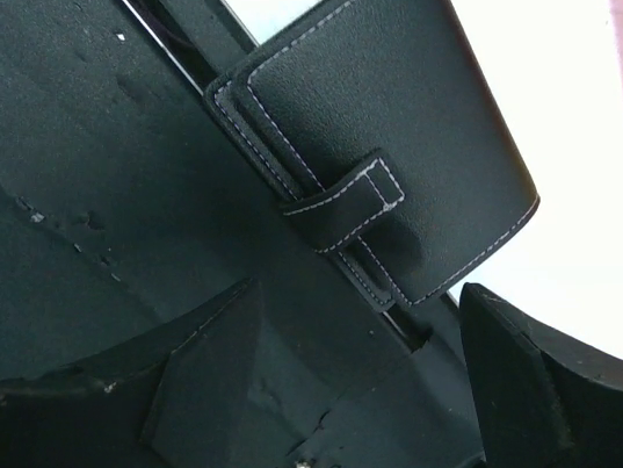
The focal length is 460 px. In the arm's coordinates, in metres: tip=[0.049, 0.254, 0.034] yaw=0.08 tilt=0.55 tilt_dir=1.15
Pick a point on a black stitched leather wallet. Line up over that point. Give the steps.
Black stitched leather wallet: pixel (362, 110)
Where the gripper would land: (339, 252)
Gap right in the picture: about 0.002 m
Gap up in the picture: about 0.056 m
Picture right, in the arm's axes = (cos(yaw), sin(yaw)) = (cos(0.08), sin(0.08)) = (0.997, 0.080)
Picture up, in the arm's axes = (-sin(yaw), cos(yaw)) = (-0.080, 0.997)
Move = gap right * picture right + gap up * picture up = 0.002 * (0.997, 0.080) + 0.056 * (-0.080, 0.997) = (-0.002, 0.056) m
Target = tip + move = (0.049, 0.254) + (-0.002, 0.056) = (0.047, 0.310) m
Distance to move = sqrt((-0.002)^2 + 0.056^2) = 0.056 m
Lined up to begin with (within 0.02 m)? 0.056 >= 0.02, so no
